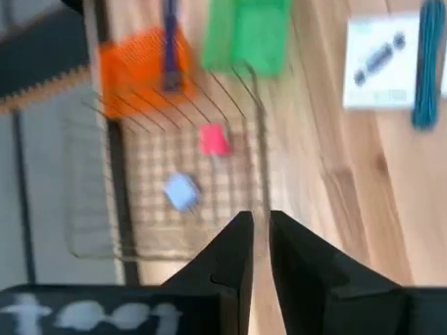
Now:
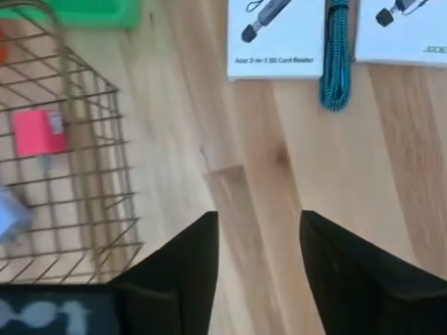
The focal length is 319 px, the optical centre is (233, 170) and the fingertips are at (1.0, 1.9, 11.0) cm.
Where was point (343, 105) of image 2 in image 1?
[431, 127]
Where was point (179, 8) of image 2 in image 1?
[311, 62]
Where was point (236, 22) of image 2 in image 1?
[351, 69]
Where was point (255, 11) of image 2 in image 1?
[364, 61]
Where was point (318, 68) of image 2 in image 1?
[411, 101]
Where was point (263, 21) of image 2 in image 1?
[369, 68]
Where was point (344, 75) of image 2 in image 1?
[431, 105]
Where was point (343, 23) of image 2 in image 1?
[431, 68]
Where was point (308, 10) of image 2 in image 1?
[404, 60]
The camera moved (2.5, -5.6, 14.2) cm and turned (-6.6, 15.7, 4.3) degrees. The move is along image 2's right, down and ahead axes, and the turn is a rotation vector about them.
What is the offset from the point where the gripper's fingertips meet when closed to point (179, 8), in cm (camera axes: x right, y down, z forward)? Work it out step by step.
Match in image 1: (311, 62)
Lens distortion: small
Corrected for the turn = (311, 62) rotated by (6.6, -15.7, -4.3) degrees = (214, 20)
Shift in x = 214 - 179 = 35 px
Pixels from centre = 214 - 233 = -19 px
Depth = (focal length * move right - pixels from centre * move ahead) / shift = (319 * 2.5 - (-19) * 14.2) / 35 = (797.5 - (-269.8)) / 35 = 1067.3 / 35 = 30.5 cm
Right of the camera ~ -5.2 cm
Down from the camera ~ -15.6 cm
From the fingertips = (right, down, depth) - fingertips = (-5.2, -15.6, 30.5) - (1.0, 1.9, 11.0) = (-6.2, -17.5, 19.5) cm
Between the fingers? no
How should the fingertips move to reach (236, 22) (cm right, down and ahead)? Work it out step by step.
Match in image 1: (351, 69)
Lens distortion: small, but the point shifts too little to triangulate reliably
Depth by eye ~ 27.8 cm
Right of the camera ~ 0.3 cm
Down from the camera ~ -13.1 cm
From the fingertips = (right, down, depth) - fingertips = (0.3, -13.1, 27.8) - (1.0, 1.9, 11.0) = (-0.7, -15.0, 16.8) cm
Between the fingers? no
